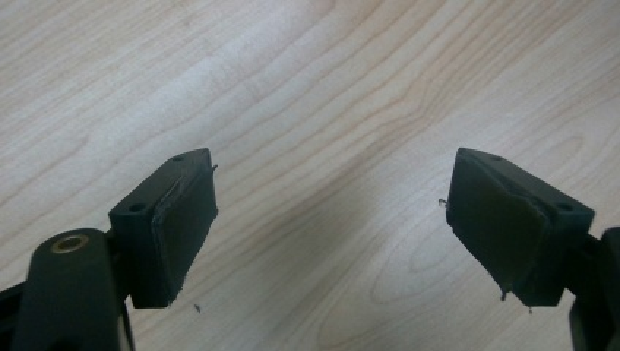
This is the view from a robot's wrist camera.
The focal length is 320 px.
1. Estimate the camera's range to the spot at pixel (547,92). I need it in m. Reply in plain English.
That's 0.154 metres.
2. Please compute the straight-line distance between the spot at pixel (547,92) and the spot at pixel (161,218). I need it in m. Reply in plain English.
Approximately 0.179 metres.
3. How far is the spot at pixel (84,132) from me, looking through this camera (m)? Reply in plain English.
I'd estimate 0.137 metres.
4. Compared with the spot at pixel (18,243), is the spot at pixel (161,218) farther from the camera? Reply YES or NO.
NO
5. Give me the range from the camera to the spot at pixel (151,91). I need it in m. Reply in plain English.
The depth is 0.140 metres.
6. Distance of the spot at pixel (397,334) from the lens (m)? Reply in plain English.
The camera is 0.138 metres from the spot at pixel (397,334).
